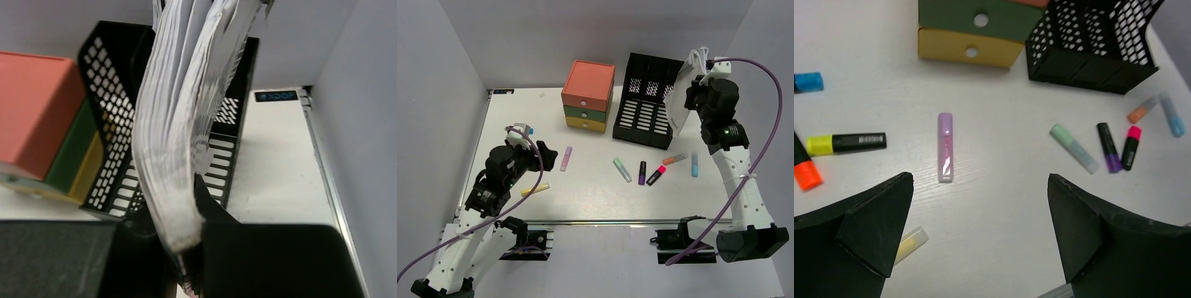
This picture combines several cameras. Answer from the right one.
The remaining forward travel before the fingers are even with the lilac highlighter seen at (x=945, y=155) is 16.0cm.
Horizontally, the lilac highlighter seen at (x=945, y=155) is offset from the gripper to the left.
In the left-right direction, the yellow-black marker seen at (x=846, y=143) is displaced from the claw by 20.1cm left.
